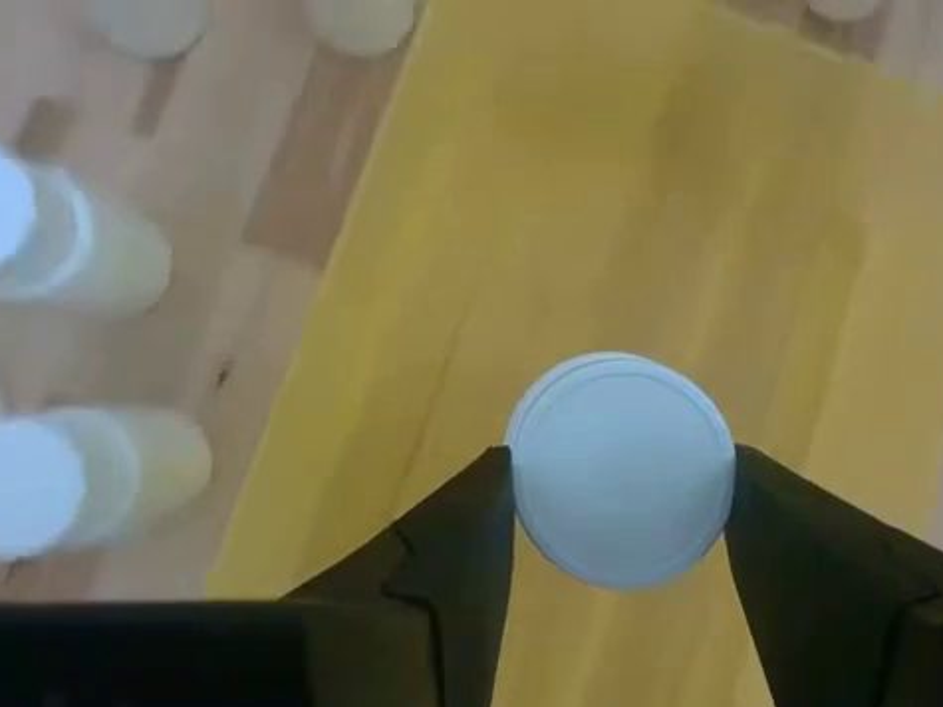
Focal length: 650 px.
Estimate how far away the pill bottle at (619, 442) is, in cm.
10.2
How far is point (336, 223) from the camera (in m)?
0.242
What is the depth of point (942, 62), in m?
0.267
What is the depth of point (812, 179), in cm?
25.9
